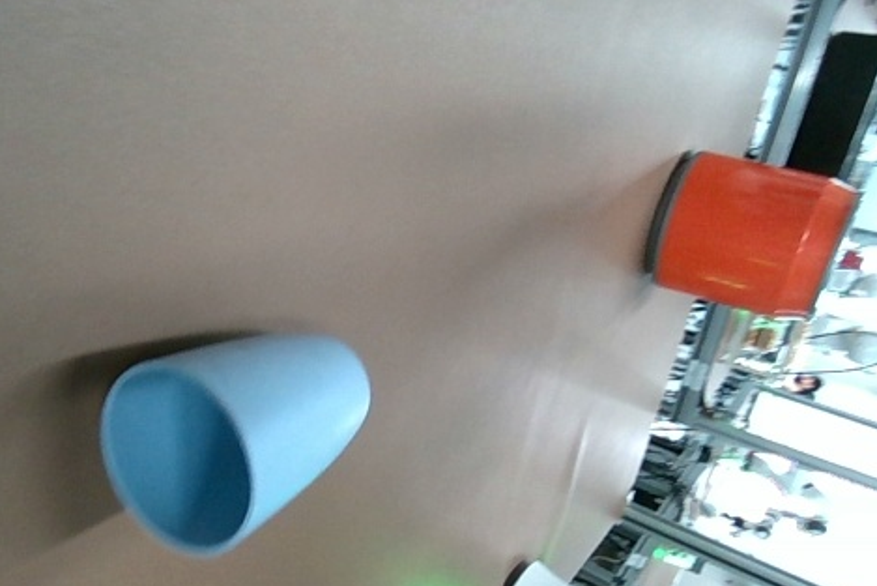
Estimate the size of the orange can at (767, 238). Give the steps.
Actual size ≈ 19.9 cm
Endpoints: (656, 209), (833, 256)
Apparent size = √((833 − 656)² + (256 − 209)²) = 183 px
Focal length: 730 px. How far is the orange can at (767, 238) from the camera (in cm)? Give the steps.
Distance from the camera = focal length × actual size ÷ apparent size = 730 × 19.9 ÷ 183 = 79.4 cm
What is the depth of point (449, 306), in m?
0.511
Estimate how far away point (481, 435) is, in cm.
65.6
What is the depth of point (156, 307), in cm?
29.4
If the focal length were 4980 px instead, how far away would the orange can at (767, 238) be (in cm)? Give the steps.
Distance from the camera = focal length × actual size ÷ apparent size = 4980 × 19.9 ÷ 183 = 541.5 cm
